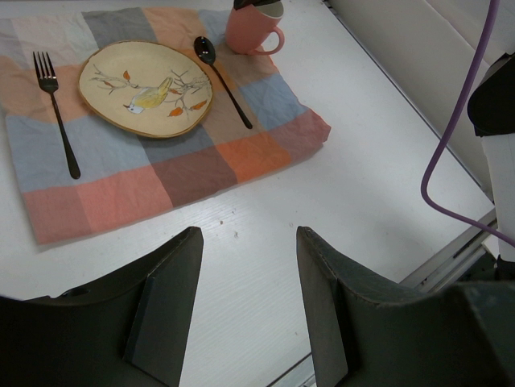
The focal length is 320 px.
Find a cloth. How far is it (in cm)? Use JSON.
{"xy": [137, 177], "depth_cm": 43.1}
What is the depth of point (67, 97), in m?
0.451
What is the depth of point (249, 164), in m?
0.498
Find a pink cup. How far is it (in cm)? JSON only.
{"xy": [251, 23], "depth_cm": 53.8}
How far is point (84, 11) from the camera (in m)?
0.514
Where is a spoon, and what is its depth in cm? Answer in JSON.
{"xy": [204, 48], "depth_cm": 57.1}
